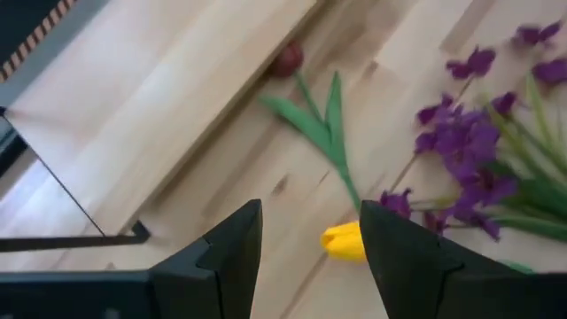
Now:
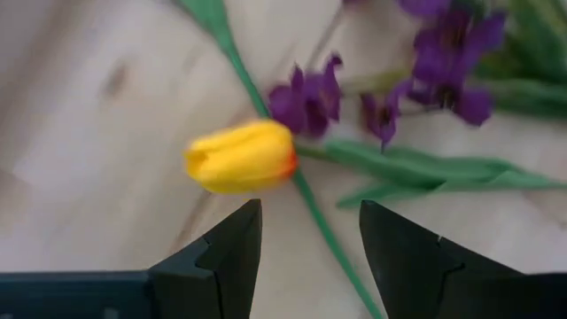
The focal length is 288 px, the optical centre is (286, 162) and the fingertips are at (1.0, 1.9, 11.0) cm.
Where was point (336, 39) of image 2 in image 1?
[409, 174]
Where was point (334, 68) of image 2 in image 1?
[407, 193]
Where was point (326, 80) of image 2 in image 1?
[402, 201]
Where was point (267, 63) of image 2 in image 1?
[367, 184]
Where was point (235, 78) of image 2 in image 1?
[347, 193]
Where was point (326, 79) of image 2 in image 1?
[402, 200]
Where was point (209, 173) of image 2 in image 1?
[335, 247]
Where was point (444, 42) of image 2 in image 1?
[480, 185]
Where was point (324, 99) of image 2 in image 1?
[401, 213]
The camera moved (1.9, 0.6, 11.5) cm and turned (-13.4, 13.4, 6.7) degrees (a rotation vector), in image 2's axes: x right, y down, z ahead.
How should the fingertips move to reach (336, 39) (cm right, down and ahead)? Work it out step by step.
Same point in image 1: (409, 174)
Lens distortion: small
With the camera's turn undone = (409, 174) rotated by (13.4, -13.4, -6.7) degrees = (334, 97)
Disparity in y = 97 − 39 = 58 px
Pixels from centre = 97 − 162 = -65 px
Depth = (focal length × move down − pixels from centre × move ahead) ÷ disparity = (288 × 0.6 − (-65) × 11.5) ÷ 58 = (172.8 − (-747.5)) ÷ 58 = 920.3 ÷ 58 = 15.9 cm
Right of the camera = (x − centre x) × depth ÷ focal length = (336 − 286) × 15.9 ÷ 288 = 2.8 cm
Down from the camera = (y − centre y) × depth ÷ focal length = (39 − 162) × 15.9 ÷ 288 = -6.8 cm
From the fingertips = (right, down, depth) − fingertips = (2.8, -6.8, 15.9) − (1.0, 1.9, 11.0) = (1.8, -8.7, 4.9) cm
Would the fingertips close on that exact spot? no
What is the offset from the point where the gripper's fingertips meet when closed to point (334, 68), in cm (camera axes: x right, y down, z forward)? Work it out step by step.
Same point in image 1: (407, 193)
Lens distortion: small
With the camera's turn undone = (407, 193) rotated by (13.4, -13.4, -6.7) degrees = (333, 116)
Disparity in y = 116 − 68 = 48 px
Pixels from centre = 116 − 162 = -46 px
Depth = (focal length × move down − pixels from centre × move ahead) ÷ disparity = (288 × 0.6 − (-46) × 11.5) ÷ 48 = (172.8 − (-529)) ÷ 48 = 701.8 ÷ 48 = 14.6 cm
Right of the camera = (x − centre x) × depth ÷ focal length = (334 − 286) × 14.6 ÷ 288 = 2.4 cm
Down from the camera = (y − centre y) × depth ÷ focal length = (68 − 162) × 14.6 ÷ 288 = -4.8 cm
From the fingertips = (right, down, depth) − fingertips = (2.4, -4.8, 14.6) − (1.0, 1.9, 11.0) = (1.4, -6.7, 3.6) cm
Would the fingertips close on that exact spot? no
